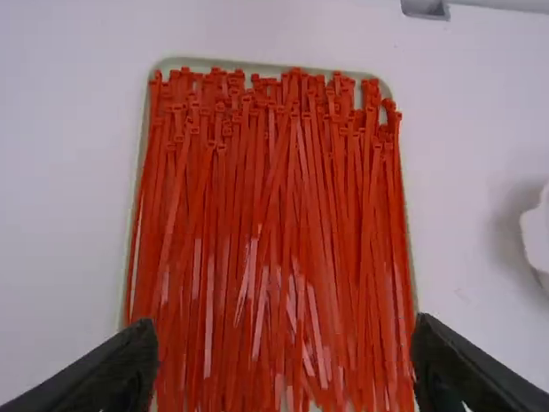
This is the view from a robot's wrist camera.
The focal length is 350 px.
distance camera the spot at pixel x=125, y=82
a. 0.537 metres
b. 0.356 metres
b.

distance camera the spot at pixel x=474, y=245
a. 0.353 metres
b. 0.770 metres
a.

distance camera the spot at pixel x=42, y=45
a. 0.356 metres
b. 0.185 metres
a.

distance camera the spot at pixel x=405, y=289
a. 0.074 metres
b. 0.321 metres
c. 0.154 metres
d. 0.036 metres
b.

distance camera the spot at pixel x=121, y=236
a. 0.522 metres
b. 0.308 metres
b.

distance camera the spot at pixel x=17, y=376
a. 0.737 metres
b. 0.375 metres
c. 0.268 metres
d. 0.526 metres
c.

